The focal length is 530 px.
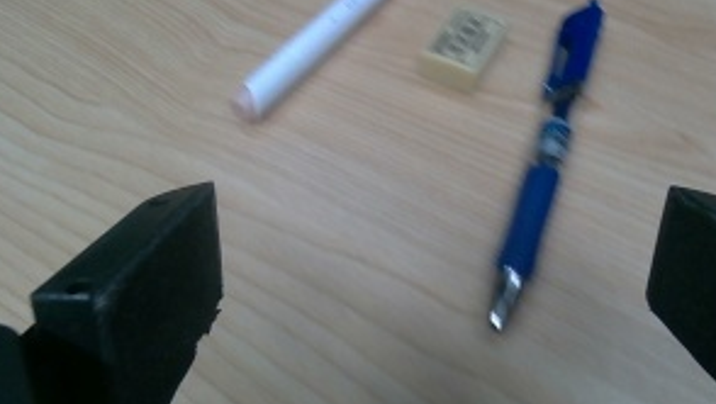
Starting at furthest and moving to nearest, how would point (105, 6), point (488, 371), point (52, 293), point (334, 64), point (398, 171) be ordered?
point (105, 6), point (334, 64), point (398, 171), point (488, 371), point (52, 293)

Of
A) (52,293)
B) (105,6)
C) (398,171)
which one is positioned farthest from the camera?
(105,6)

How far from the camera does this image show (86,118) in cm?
19.8

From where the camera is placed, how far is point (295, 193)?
175 millimetres

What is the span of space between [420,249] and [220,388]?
2.68 inches

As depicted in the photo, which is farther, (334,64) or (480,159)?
(334,64)

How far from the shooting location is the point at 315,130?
189 mm

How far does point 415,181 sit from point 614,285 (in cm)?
6.9

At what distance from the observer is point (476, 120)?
188mm

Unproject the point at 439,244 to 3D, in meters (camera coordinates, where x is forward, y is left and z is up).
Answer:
(0.163, -0.025, -0.013)

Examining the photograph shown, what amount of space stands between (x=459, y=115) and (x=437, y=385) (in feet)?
0.313

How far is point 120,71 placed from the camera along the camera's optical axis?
0.691ft

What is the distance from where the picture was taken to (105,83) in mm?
208

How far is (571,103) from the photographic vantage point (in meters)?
0.183

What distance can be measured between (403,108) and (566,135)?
0.058 metres

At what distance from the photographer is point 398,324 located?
0.150 metres

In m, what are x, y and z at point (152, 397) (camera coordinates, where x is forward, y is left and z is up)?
(0.073, 0.028, -0.026)

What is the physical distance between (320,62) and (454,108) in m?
0.056

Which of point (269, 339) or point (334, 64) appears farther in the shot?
point (334, 64)

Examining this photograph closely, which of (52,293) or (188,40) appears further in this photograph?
(188,40)

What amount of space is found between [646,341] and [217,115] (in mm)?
157

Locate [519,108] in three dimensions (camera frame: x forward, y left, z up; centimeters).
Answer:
(19.0, -5.9, 3.4)

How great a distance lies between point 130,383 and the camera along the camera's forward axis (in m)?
0.068
